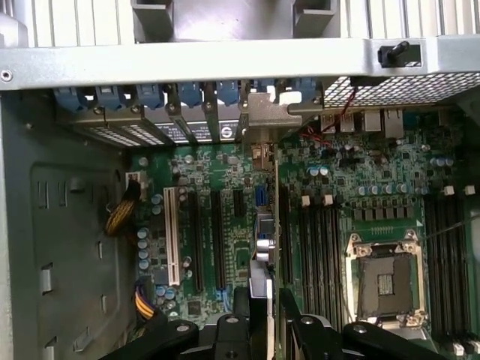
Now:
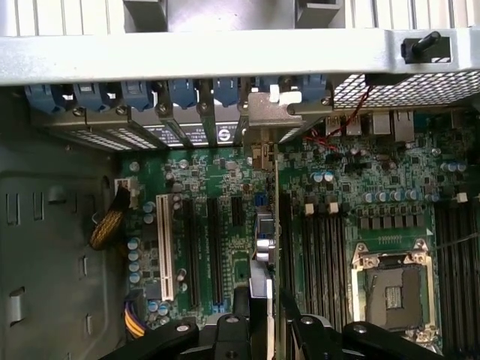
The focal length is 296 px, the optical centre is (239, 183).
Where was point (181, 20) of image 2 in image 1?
[186, 25]
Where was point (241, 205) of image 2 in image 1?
[242, 197]
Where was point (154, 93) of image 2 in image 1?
[165, 93]
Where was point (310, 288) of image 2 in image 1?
[307, 275]
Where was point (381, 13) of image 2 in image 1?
[374, 18]
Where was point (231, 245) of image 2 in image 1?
[233, 235]
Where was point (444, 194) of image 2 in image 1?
[433, 187]
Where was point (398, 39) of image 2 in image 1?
[375, 47]
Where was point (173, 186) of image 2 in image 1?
[179, 180]
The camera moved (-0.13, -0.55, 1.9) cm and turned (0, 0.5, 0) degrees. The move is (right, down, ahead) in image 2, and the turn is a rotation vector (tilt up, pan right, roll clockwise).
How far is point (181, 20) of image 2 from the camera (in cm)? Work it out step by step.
Match in image 1: (186, 25)
Lens distortion: small
With the camera's turn undone = (186, 25) rotated by (0, -0.5, 0) degrees = (183, 25)
Disparity in y = 25 - 20 = 5 px, too small to triangulate
Depth ≈ 27.3 cm
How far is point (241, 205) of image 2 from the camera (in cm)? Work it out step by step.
Match in image 1: (242, 197)
Lens distortion: small
With the camera's turn undone = (242, 197) rotated by (0, -0.5, 0) degrees = (239, 197)
Disparity in y = 197 - 205 = -8 px, too small to triangulate
Depth ≈ 24.8 cm
